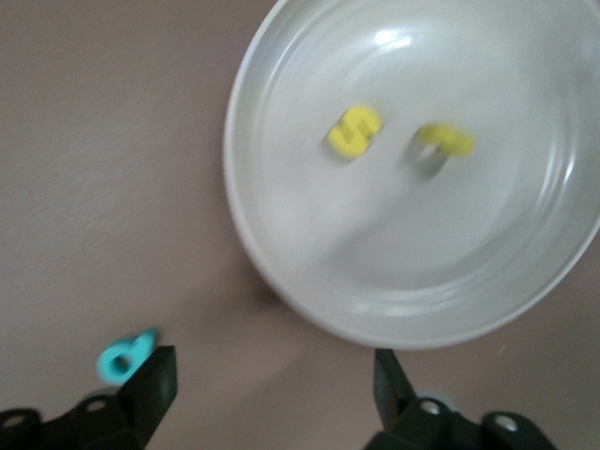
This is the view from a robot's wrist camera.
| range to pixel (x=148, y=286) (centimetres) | 19.9 |
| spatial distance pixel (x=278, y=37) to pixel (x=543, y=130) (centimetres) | 14.9 |
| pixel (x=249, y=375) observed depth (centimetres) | 21.5 |
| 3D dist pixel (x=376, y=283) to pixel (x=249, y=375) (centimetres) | 9.3 |
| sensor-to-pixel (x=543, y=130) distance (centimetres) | 19.5 |
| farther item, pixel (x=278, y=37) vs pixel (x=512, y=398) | pixel (x=512, y=398) |
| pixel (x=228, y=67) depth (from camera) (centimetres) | 18.1 |
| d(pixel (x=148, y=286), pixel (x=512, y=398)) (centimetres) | 24.0 |
